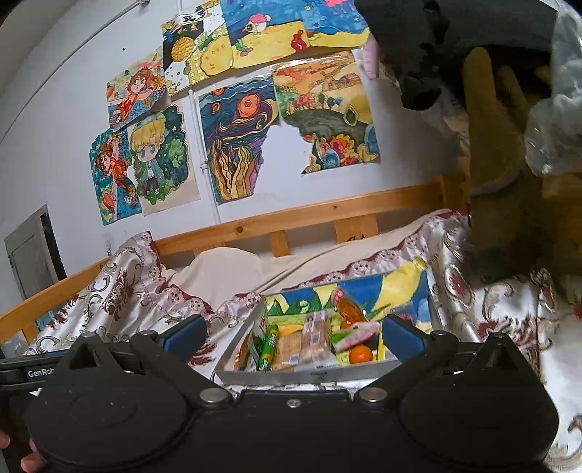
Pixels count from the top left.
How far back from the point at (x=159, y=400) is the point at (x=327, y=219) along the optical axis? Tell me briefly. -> With the point at (x=159, y=400) set to zero depth, the point at (x=327, y=219) sits at 702 mm.
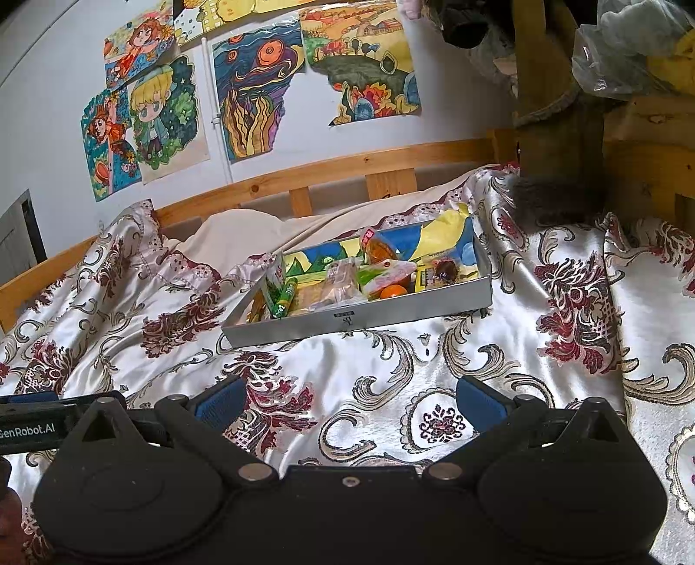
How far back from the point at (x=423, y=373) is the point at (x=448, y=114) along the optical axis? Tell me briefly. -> With the point at (x=423, y=373) set to zero depth, the point at (x=448, y=114) sits at 419 mm.
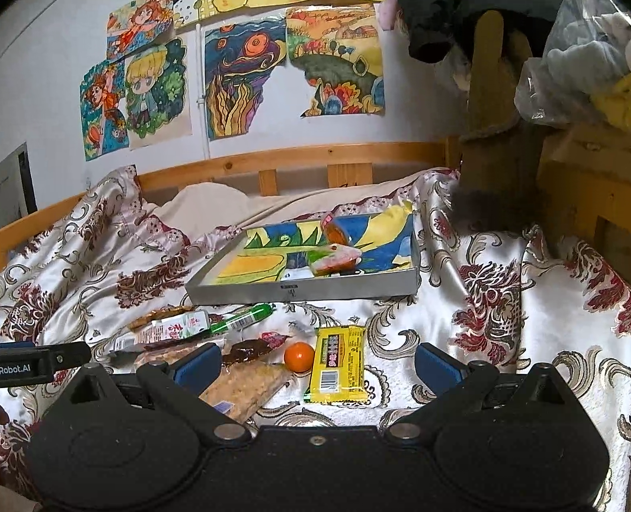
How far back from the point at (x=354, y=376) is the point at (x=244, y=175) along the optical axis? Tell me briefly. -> With the point at (x=354, y=376) set to zero depth, the point at (x=244, y=175) sits at 541 mm.
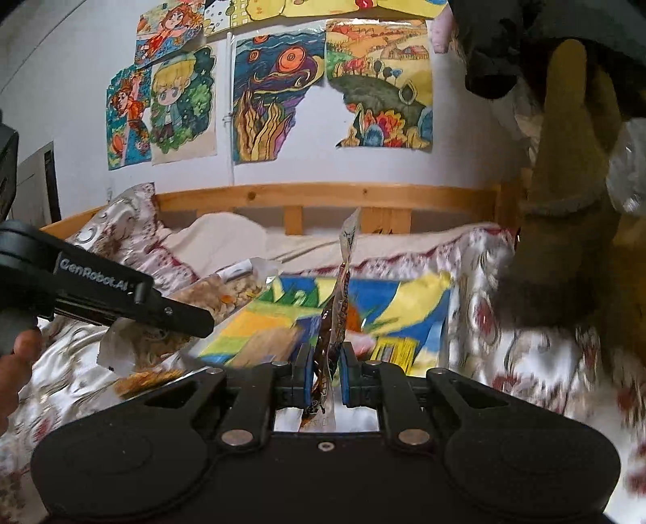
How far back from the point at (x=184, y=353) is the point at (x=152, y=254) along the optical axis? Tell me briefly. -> With the point at (x=184, y=353) set to zero depth, the point at (x=152, y=254) sits at 224 mm.
